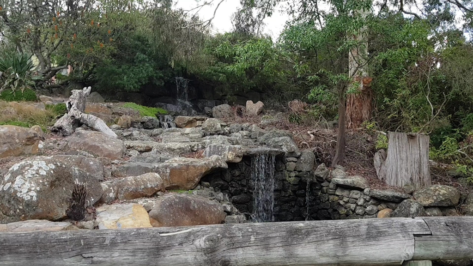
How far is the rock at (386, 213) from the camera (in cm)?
561.7
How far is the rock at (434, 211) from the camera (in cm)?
537.9
